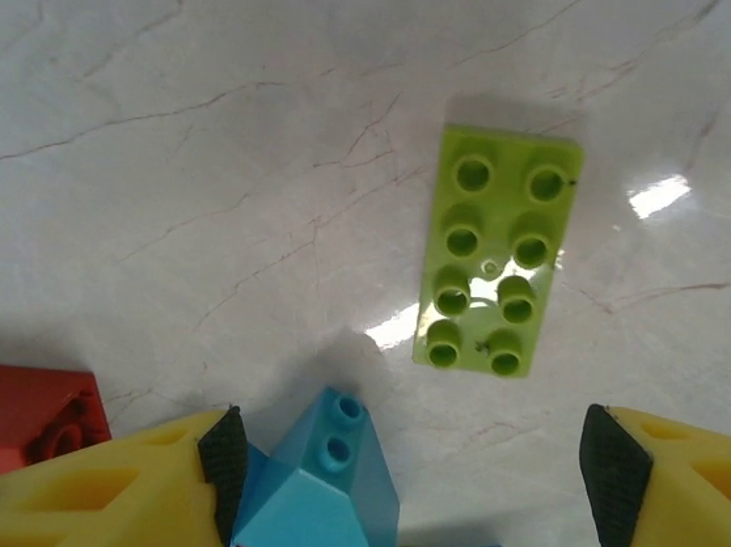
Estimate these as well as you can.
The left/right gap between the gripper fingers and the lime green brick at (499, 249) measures 0.02 meters to the right.
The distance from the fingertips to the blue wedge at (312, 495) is 0.06 meters.
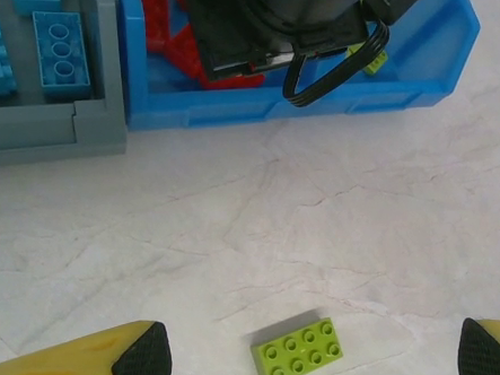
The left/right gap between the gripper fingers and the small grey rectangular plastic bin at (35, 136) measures 0.17 meters to the left.
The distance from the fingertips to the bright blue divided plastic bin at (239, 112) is 0.28 meters.
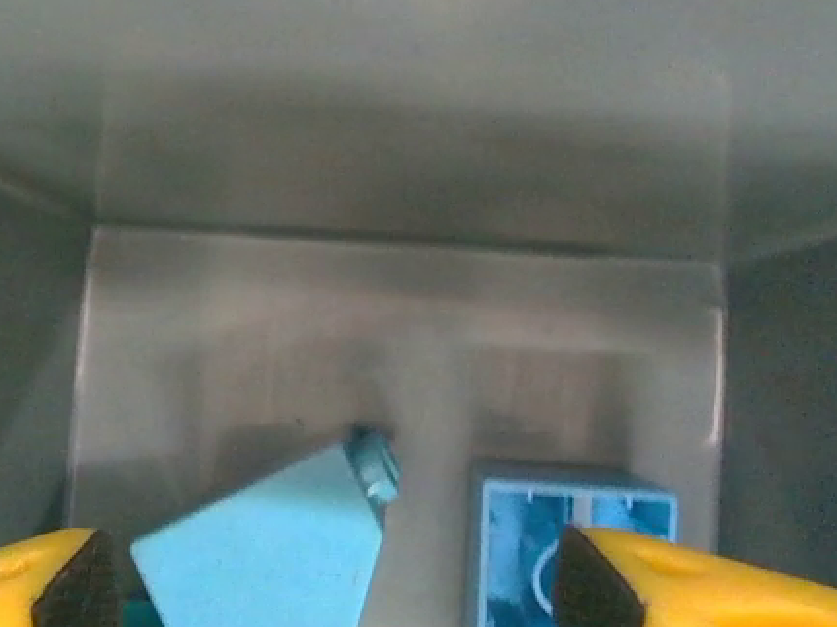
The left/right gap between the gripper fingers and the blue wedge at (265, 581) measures 0.01 meters to the left.
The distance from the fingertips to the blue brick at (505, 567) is 0.05 meters.
